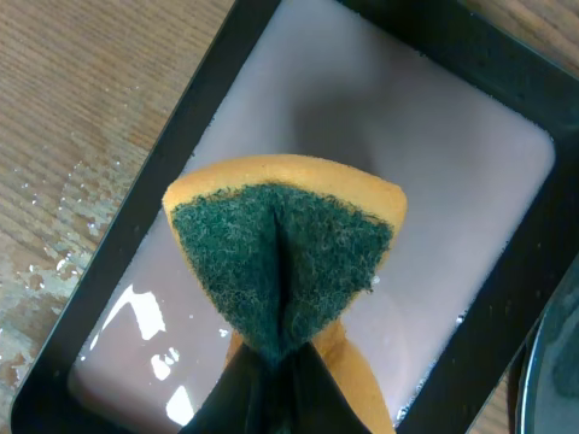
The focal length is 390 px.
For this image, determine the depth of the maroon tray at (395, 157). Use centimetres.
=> 20.7cm from the camera.
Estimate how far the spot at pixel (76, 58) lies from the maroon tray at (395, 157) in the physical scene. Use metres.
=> The distance is about 0.171m.
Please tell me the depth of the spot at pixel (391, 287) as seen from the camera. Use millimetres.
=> Roughly 212mm from the viewpoint.
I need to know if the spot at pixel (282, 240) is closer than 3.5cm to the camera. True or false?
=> false
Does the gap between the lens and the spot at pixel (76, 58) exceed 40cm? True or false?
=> false
